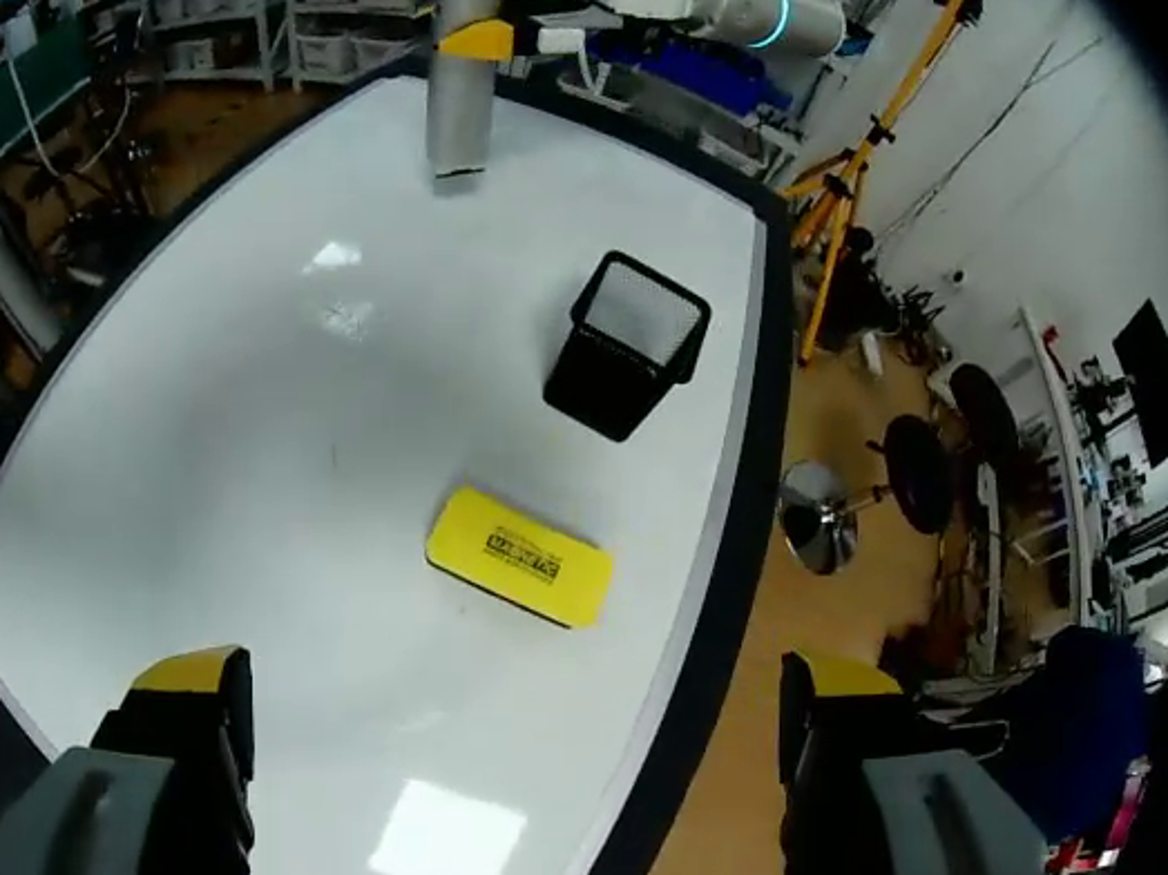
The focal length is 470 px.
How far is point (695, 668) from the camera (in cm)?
29.3
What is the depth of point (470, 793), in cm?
23.6
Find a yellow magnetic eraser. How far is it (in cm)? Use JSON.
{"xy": [492, 545], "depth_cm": 27.2}
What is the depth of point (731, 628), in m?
0.308
